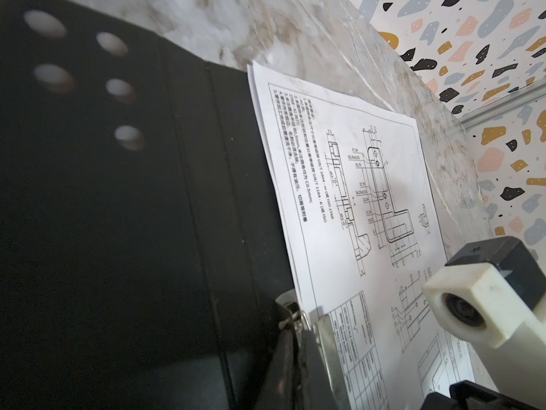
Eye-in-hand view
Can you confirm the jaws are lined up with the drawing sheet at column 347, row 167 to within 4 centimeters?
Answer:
no
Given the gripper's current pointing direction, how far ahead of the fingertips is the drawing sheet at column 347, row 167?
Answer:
approximately 9.6 centimeters
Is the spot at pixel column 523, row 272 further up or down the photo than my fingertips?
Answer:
up
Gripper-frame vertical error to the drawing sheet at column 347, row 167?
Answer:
up by 4.3 centimeters
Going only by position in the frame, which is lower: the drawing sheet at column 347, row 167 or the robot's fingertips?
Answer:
the robot's fingertips
